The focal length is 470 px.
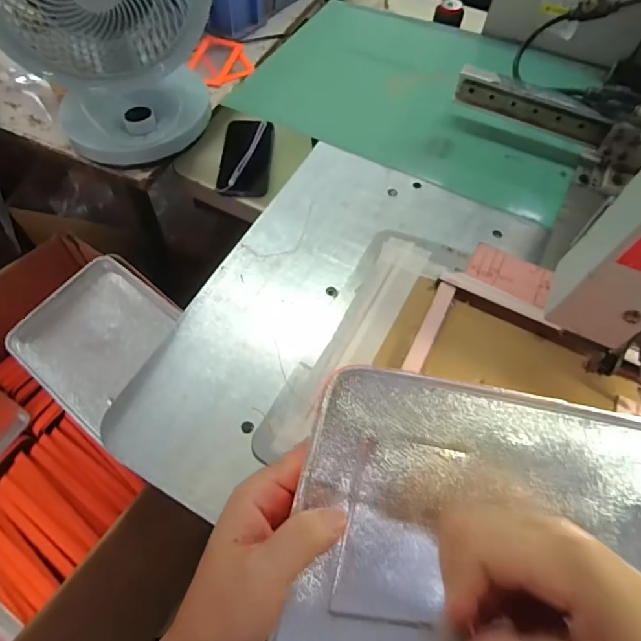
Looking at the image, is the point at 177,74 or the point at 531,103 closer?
the point at 531,103

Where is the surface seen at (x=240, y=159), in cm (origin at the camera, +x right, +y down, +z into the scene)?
(-11.7, -23.3, 65.2)

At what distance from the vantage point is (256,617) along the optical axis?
22.1 cm

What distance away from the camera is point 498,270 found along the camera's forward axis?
455 mm

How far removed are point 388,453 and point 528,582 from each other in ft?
0.284

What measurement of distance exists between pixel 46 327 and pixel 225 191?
0.989 feet

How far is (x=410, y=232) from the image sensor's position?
48.1cm

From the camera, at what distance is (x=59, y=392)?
22.42 inches

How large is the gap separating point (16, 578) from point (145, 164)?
623 mm

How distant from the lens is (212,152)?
0.667 m

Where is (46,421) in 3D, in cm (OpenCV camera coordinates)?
(-47.0, 16.9, 78.1)

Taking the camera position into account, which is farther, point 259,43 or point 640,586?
point 259,43

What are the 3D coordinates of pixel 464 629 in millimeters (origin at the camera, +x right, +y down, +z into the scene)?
(63, 136, 224)

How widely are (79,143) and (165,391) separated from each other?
14.70 inches

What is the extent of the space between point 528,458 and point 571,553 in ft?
0.267

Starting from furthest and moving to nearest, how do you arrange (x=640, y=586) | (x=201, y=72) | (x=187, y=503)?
(x=201, y=72) → (x=187, y=503) → (x=640, y=586)

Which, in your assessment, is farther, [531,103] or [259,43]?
[259,43]

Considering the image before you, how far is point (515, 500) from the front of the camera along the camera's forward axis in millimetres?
285

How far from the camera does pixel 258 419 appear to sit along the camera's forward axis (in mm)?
379

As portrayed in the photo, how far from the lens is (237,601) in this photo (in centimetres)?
22.3

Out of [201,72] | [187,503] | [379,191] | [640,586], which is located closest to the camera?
[640,586]

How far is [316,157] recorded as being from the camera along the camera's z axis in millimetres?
524

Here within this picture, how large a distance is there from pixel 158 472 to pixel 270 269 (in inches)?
8.02
